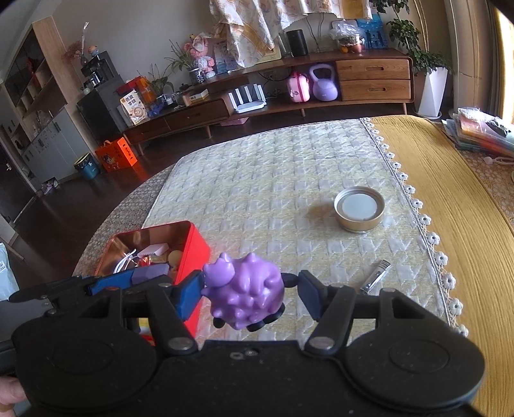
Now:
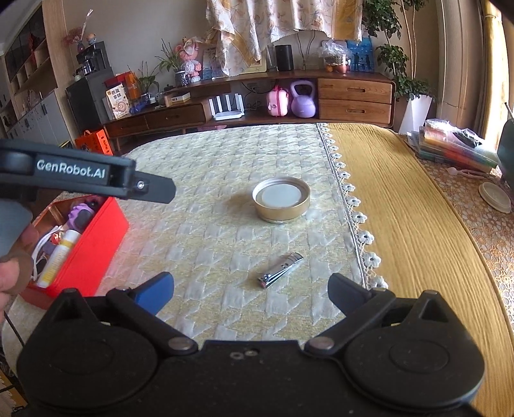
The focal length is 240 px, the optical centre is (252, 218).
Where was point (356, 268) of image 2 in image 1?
[431, 267]
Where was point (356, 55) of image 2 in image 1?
[368, 32]
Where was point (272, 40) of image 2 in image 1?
[283, 27]
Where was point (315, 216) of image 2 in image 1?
[390, 222]
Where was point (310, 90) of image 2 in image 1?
[330, 73]
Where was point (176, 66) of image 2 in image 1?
[189, 64]
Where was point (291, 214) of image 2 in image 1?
[372, 224]
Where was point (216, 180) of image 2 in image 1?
[286, 192]
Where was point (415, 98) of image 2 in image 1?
[432, 71]
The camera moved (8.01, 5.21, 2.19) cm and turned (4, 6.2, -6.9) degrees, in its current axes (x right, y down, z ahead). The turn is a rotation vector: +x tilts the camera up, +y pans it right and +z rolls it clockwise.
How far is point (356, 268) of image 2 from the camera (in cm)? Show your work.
Match in image 1: (431, 267)
Lens distortion: too large to triangulate
Depth by eye: about 23.1 cm
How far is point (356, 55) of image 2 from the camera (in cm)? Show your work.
Match in image 1: (368, 32)
Lens distortion: too large to triangulate
Depth by eye: about 131.6 cm
